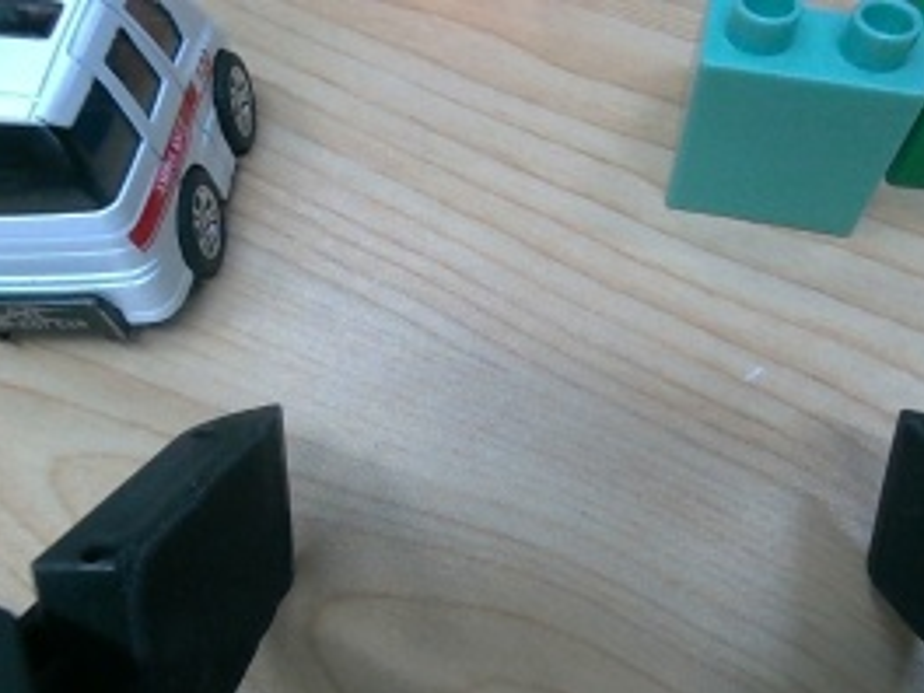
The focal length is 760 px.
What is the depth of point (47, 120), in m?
0.090
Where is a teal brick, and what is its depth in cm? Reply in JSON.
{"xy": [810, 92], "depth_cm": 10.6}
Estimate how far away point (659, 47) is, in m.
0.152
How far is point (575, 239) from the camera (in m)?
0.128
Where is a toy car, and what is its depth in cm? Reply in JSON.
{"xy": [40, 120], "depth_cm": 9.0}
